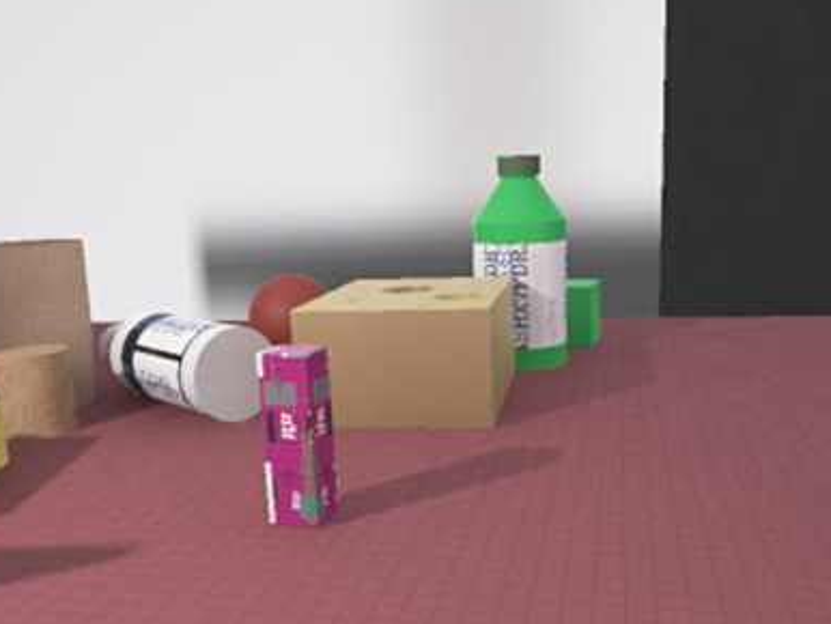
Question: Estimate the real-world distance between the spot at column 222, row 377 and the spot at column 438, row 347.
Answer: 126 millimetres

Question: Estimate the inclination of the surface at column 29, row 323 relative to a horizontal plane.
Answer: 88°

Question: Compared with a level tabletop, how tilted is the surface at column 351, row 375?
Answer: 90°

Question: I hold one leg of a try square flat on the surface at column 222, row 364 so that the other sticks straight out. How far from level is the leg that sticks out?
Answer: 0°

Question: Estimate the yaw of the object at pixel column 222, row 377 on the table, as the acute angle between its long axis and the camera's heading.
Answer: 42°

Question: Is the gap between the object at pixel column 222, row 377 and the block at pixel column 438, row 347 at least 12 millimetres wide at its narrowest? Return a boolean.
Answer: true

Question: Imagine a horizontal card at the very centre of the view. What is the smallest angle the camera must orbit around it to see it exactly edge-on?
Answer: 8°

